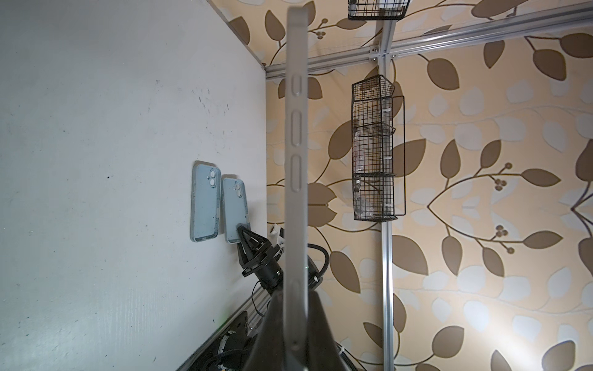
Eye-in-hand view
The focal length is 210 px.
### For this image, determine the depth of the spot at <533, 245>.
57.2 cm

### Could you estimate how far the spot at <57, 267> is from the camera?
23.0 cm

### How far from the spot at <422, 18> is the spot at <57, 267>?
87.1 cm

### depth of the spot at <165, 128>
36.0 cm

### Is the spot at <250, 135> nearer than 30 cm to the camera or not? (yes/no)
no

